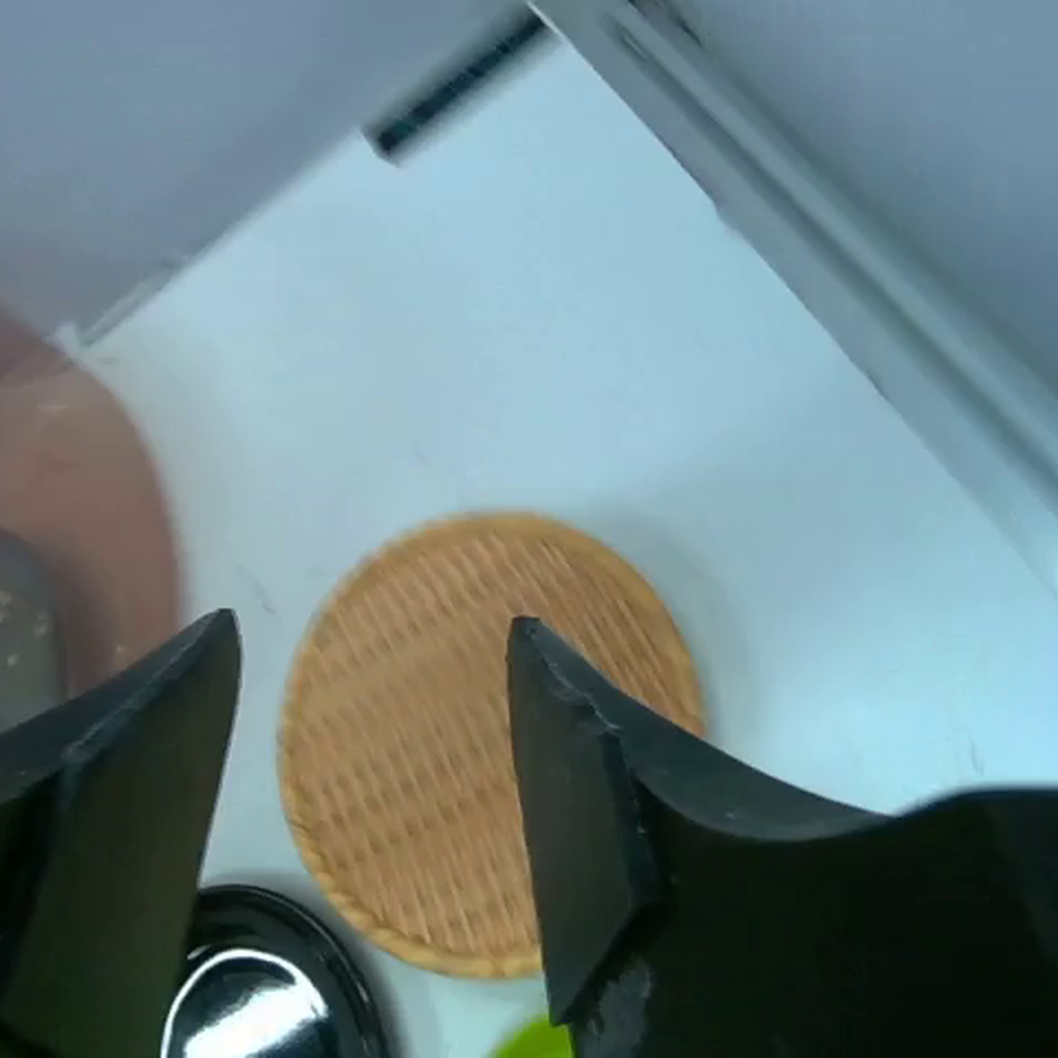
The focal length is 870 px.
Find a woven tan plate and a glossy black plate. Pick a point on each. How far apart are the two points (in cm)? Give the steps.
Woven tan plate: at (395, 737), depth ~ 34.9 cm
Glossy black plate: at (272, 990), depth ~ 33.9 cm
Gap across the image ~ 11.0 cm
Depth gap = 34.9 - 33.9 = 1.0 cm
Total distance = sqrt(gap across the image**2 + depth gap**2) = sqrt(11.0**2 + 1.0**2) = 11.0 cm
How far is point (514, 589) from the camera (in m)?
0.336
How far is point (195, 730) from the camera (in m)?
0.123
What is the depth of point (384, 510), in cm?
39.6
